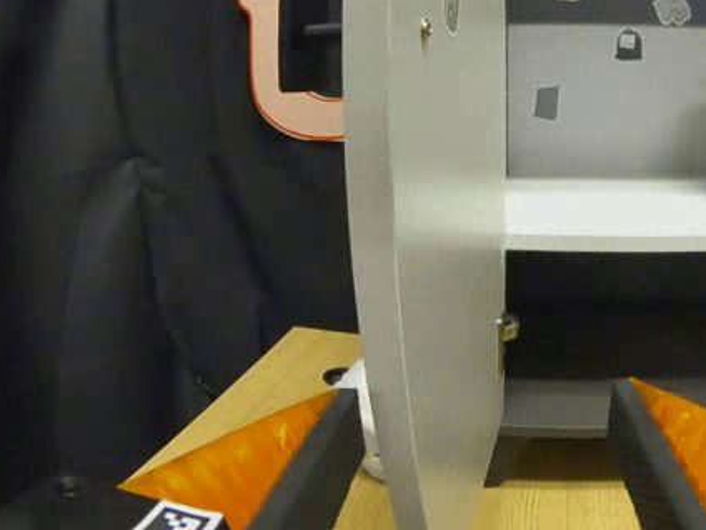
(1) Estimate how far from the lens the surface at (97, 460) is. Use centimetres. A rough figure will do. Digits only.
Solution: 100
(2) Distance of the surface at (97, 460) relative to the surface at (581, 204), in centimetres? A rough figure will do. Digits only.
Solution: 111
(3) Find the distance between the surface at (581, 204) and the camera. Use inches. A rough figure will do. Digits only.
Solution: 19
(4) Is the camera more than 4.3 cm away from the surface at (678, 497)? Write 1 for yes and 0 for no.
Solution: 1
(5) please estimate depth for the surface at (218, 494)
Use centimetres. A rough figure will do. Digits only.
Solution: 11
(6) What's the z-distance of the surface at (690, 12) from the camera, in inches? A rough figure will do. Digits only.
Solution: 19
